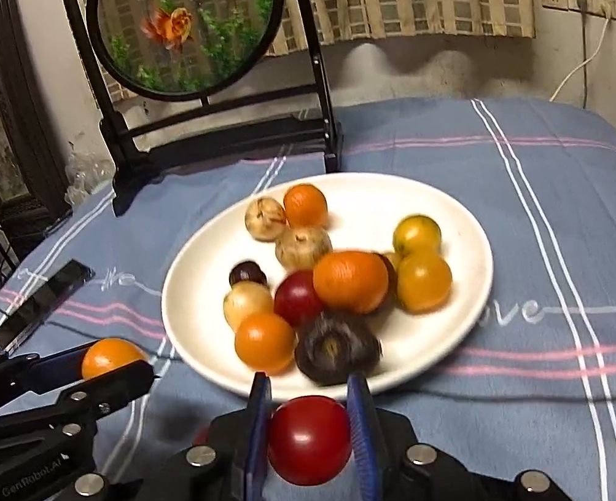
Which is further off, the spot at (502, 254) or the spot at (443, 86)?
(a) the spot at (443, 86)
(b) the spot at (502, 254)
Answer:
(a) the spot at (443, 86)
What's the camera's distance to the spot at (324, 345)?
(a) 0.202m
(b) 0.365m
(c) 0.658m
Answer:
(a) 0.202m
The spot at (16, 225) vs the spot at (462, 344): how much deeper into the scene is the first?
(a) 1.255m
(b) 0.591m
Answer:
(a) 1.255m
Tell me how far into the scene the small red fruit at pixel (309, 441) sits, measured from the camera.
(a) 0.099m
(b) 0.051m
Answer:
(a) 0.099m
what depth is the spot at (333, 336) at
(a) 0.201m
(b) 0.890m
(c) 0.424m
(d) 0.096m
Answer:
(a) 0.201m
depth from camera for the spot at (225, 402)
(a) 0.098m
(b) 0.233m
(c) 0.151m
Answer:
(b) 0.233m
